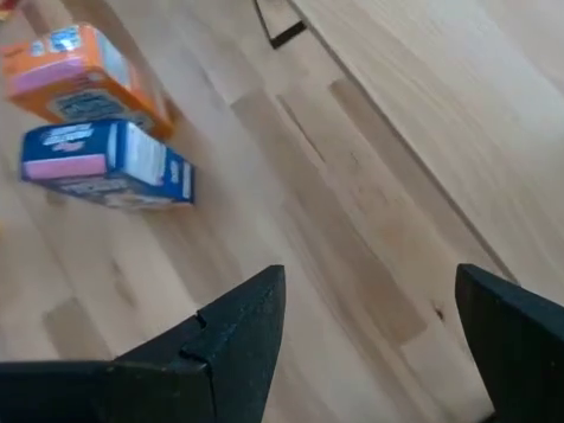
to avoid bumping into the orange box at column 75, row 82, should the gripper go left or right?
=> right
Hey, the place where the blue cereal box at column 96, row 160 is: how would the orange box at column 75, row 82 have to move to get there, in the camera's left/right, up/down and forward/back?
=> 3.3cm to the right / 6.1cm down / 2.6cm back
